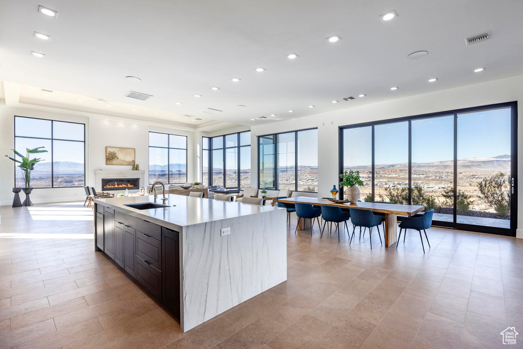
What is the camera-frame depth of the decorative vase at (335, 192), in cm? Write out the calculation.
Opposite edges: (334, 184), (335, 199)
Actual size across the view: about 32.1 cm
Size in pixels = sqrt((335 - 334)^2 + (199 - 184)^2) = 15 px
Focal length: about 250 px
Distance = focal length * actual size / size in pixels = 250 * 32.1 / 15 = 535.0 cm
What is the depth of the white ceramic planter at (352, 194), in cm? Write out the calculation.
Opposite edges: (354, 185), (354, 203)
Actual size across the view: about 37.4 cm
Size in pixels = 203 - 185 = 18 px
Distance = focal length * actual size / size in pixels = 250 * 37.4 / 18 = 519.4 cm
